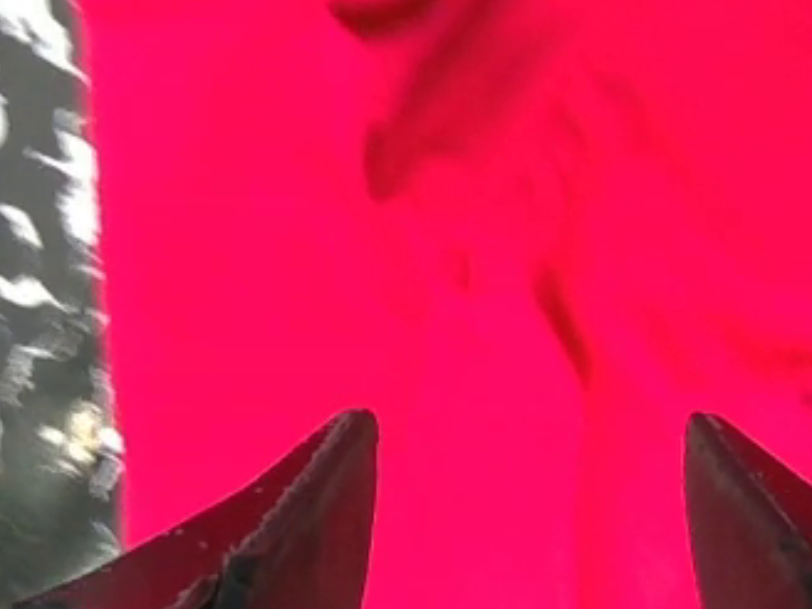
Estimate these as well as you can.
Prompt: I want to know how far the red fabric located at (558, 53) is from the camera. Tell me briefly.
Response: Close to 7.8in.

